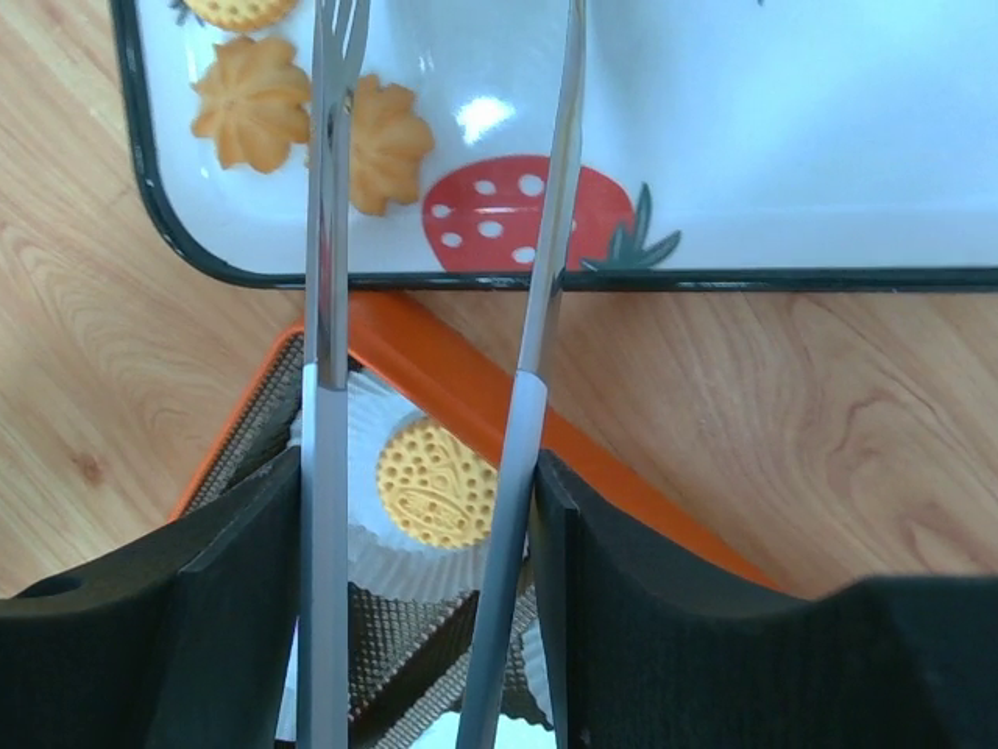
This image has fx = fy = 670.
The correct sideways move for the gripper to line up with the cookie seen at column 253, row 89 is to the left.
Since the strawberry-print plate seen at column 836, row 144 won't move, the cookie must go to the right in the image to meet it.
